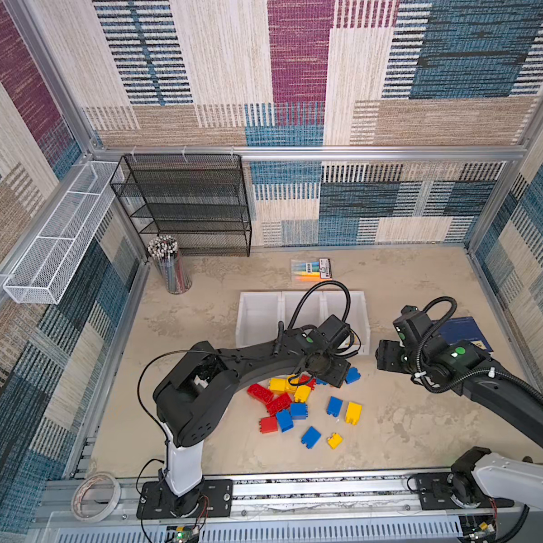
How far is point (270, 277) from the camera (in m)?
1.149
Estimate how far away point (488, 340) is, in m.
0.976
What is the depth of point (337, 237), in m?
1.243
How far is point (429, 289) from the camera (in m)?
1.113
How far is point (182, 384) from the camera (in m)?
0.511
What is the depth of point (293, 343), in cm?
64.0
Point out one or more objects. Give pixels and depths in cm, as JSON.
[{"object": "blue lego in bin", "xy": [286, 423], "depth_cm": 83.2}, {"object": "blue lego", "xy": [298, 411], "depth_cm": 85.1}, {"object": "blue lego beside yellow", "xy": [334, 406], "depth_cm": 87.2}, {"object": "small yellow lego", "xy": [335, 440], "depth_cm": 81.8}, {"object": "blue lego", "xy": [310, 438], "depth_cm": 82.3}, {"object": "yellow lego", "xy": [354, 411], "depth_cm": 84.3}]
